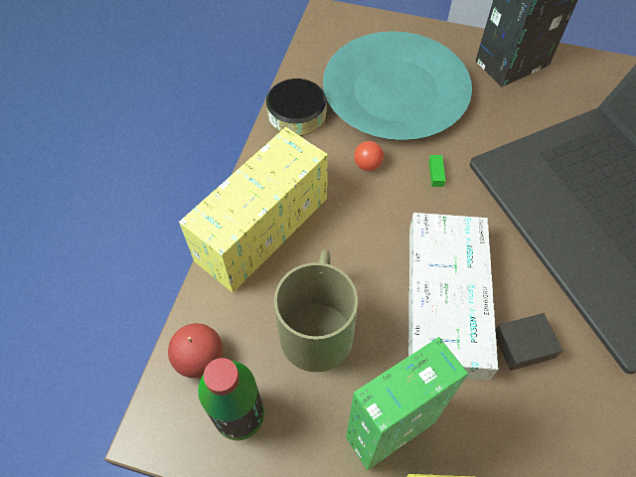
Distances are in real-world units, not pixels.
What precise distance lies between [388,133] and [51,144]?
157.7 centimetres

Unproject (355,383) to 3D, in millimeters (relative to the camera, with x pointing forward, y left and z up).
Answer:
(664, -42, -161)

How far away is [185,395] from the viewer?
2.159 ft

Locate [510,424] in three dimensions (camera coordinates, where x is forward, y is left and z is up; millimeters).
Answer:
(640, -207, -201)

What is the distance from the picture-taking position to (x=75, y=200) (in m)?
1.910

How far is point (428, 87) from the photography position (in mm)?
887

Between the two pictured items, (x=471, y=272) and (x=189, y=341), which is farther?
(x=471, y=272)

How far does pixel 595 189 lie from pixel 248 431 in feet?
1.759

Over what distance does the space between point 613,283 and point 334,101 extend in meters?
0.439

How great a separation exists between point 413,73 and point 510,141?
0.181m

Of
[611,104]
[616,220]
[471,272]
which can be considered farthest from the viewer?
[611,104]

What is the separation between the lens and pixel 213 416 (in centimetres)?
55.7

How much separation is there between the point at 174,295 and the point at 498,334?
1.231 meters

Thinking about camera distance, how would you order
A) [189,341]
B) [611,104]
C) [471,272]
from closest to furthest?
[189,341], [471,272], [611,104]

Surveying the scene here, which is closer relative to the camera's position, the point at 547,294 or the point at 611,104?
the point at 547,294

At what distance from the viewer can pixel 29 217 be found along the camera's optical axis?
6.162 ft

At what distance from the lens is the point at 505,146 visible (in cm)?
81.9

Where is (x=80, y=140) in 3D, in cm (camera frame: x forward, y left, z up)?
(203.6, 81.1, 33.5)

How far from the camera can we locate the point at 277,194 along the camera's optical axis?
2.227 feet

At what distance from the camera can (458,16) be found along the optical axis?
2022 millimetres

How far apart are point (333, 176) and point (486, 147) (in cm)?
22.1

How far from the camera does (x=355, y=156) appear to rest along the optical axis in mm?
796
